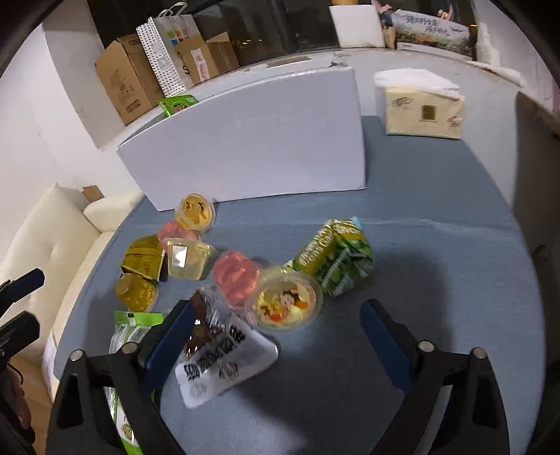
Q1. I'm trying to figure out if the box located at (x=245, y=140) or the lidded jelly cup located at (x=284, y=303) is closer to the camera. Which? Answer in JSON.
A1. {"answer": "lidded jelly cup"}

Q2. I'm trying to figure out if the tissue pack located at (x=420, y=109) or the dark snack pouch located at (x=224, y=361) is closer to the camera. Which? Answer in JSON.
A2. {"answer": "dark snack pouch"}

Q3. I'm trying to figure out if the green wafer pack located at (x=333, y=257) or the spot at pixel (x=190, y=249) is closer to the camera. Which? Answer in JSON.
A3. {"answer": "green wafer pack located at (x=333, y=257)"}

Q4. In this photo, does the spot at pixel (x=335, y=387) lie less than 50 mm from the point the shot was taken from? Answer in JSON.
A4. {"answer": false}

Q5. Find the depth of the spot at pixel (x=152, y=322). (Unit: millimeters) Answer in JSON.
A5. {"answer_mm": 147}

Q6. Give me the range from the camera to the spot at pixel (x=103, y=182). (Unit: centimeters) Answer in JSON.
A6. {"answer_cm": 75.9}

